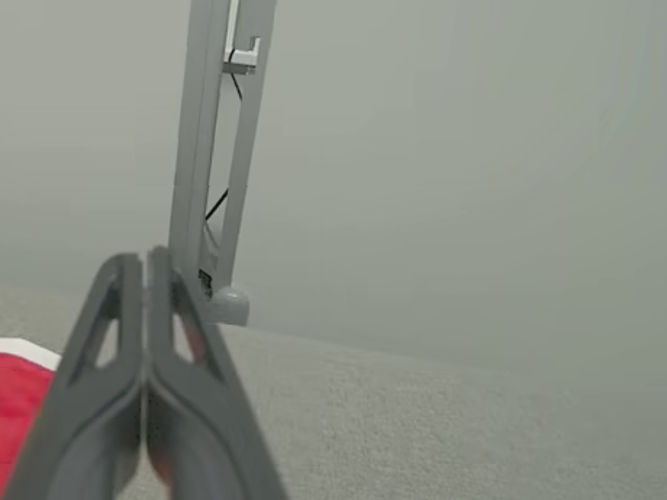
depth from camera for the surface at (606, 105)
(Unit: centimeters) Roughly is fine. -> 68 cm
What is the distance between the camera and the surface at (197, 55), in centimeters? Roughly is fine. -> 64 cm
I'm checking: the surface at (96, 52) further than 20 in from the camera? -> Yep
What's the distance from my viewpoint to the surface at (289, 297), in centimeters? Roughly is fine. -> 76 cm
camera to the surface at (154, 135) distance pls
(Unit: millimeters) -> 664 mm
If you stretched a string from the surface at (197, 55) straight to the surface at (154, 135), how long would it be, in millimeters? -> 86 mm
